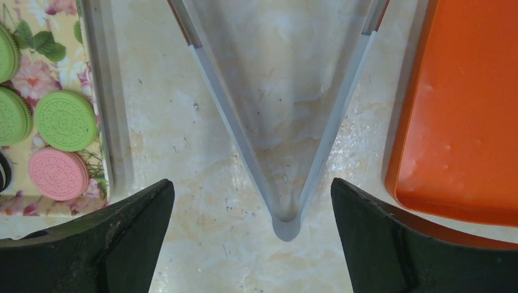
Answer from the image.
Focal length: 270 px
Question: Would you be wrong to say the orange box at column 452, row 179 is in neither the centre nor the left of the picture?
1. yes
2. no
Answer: 2

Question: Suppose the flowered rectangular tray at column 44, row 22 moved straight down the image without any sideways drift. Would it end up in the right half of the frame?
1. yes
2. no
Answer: 2

